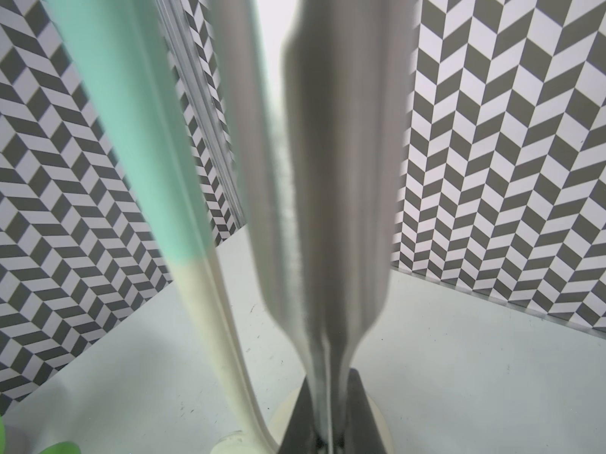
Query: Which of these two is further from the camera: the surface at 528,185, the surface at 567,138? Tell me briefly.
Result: the surface at 528,185
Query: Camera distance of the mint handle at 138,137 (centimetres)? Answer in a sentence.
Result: It's 4.5 cm away.
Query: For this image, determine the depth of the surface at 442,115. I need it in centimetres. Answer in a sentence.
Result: It's about 29.7 cm away.
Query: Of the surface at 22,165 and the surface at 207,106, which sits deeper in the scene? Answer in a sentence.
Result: That would be the surface at 207,106.
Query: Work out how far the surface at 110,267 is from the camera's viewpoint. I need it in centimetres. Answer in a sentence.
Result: It's roughly 47.1 cm from the lens.
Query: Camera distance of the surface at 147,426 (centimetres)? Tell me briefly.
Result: Roughly 30.7 cm from the viewpoint.
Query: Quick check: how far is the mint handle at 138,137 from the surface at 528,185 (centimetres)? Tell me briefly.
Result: Somewhere around 37.1 cm.
